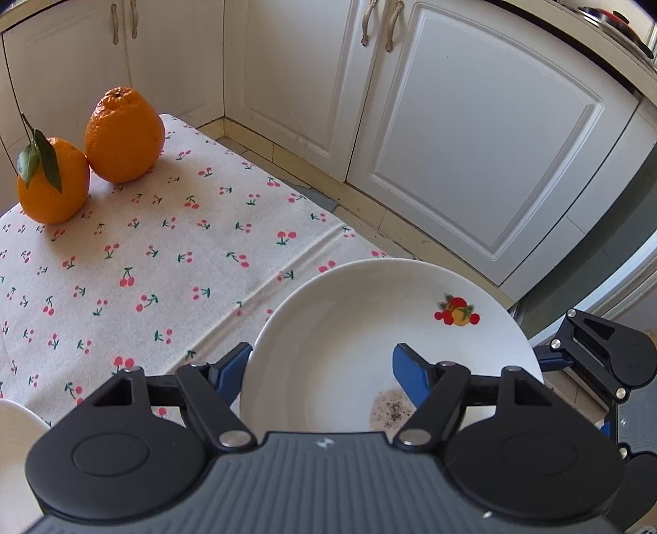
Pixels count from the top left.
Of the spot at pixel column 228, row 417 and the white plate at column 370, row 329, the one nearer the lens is the spot at pixel column 228, row 417.
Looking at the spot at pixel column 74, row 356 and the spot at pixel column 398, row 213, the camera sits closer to the spot at pixel column 74, row 356.
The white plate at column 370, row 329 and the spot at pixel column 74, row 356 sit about 19.7 cm from each other.
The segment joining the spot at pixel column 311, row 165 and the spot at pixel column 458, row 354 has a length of 94.0 cm.
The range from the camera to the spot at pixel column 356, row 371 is 16.3 cm.
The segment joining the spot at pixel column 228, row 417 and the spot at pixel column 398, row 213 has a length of 90.1 cm.
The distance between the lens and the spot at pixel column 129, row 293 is 18.2 cm.
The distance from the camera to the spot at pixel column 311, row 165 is 100.5 cm.
